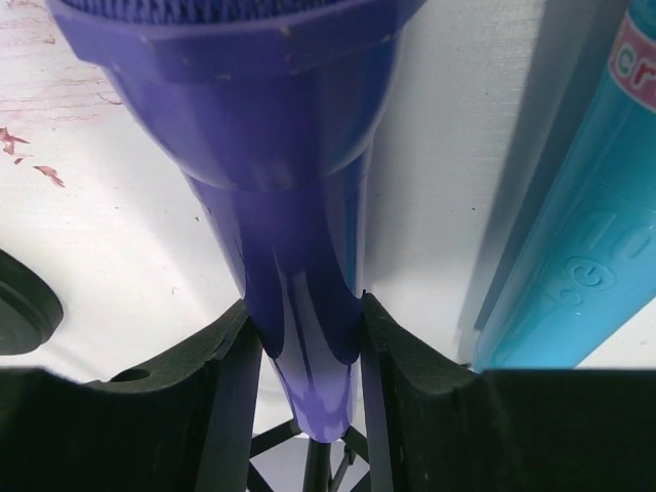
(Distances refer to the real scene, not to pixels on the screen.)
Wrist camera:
Straight-line distance, the spot at pixel (320, 147) to the spot at pixel (637, 19)?

5.1 centimetres

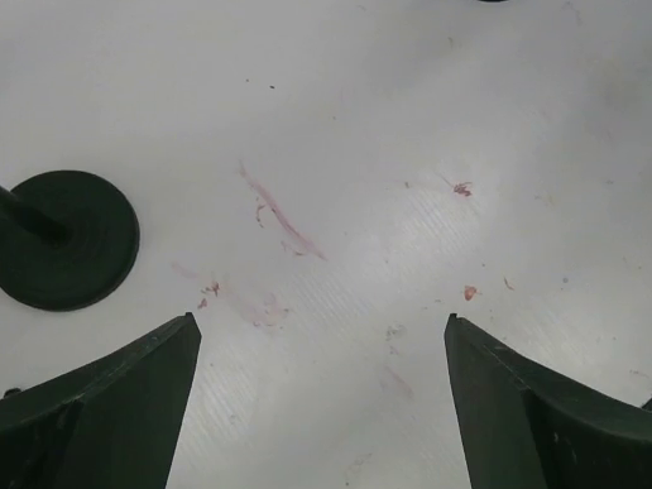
Straight-line distance, the spot at pixel (39, 258) to the spot at pixel (412, 221)?

30.0 centimetres

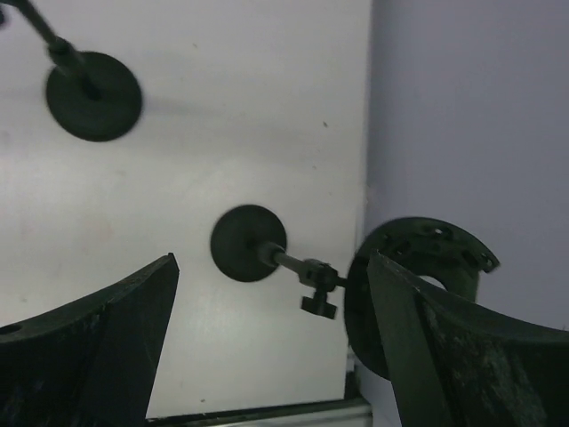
Straight-line distance, the spot at pixel (294, 281) to the spot at pixel (450, 340)?

45.9 centimetres

